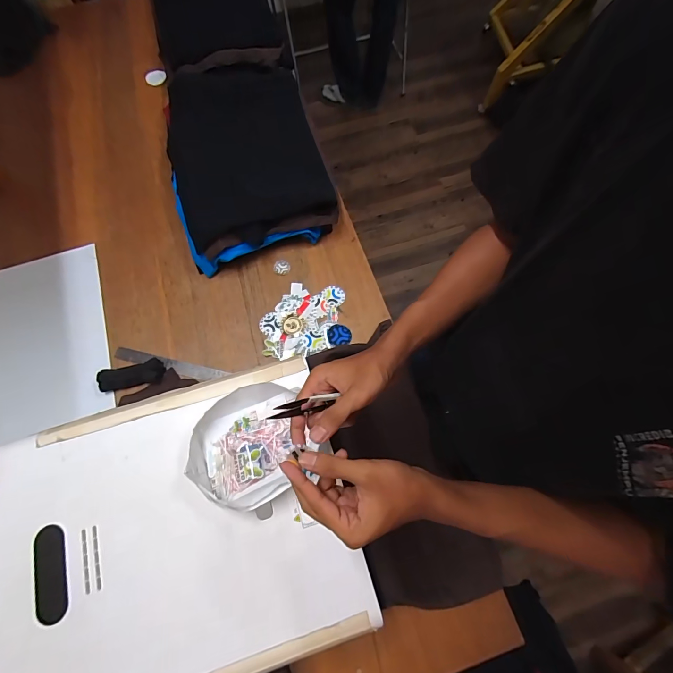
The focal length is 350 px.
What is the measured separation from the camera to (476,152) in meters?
2.017

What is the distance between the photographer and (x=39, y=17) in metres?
1.120

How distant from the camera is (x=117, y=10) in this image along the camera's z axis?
3.397ft

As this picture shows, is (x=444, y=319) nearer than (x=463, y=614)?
Yes

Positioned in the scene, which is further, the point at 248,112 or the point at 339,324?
the point at 248,112

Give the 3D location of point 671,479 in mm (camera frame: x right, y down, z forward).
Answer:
(217, 92, 225)

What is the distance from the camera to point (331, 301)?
0.798 meters

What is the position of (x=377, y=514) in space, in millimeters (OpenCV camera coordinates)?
(37, 161, 317)

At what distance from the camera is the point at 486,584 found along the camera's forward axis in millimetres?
602

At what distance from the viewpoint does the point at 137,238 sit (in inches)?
33.50

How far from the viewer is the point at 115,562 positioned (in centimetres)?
49.9

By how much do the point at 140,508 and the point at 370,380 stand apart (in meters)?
0.410

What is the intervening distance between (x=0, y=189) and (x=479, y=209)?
1.856 meters

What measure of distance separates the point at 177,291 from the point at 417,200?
56.82 inches

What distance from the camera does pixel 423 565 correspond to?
0.583m

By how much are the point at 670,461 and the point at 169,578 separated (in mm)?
583

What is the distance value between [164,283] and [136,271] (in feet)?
0.265

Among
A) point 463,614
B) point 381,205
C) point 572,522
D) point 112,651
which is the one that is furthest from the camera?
point 381,205

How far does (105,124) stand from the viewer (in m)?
0.973

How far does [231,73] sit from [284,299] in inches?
26.90

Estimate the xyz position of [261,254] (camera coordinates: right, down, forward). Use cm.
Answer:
(-17.6, -19.4, 82.6)

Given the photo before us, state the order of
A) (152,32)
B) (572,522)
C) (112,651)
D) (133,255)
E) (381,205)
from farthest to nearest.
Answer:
(381,205), (152,32), (133,255), (112,651), (572,522)
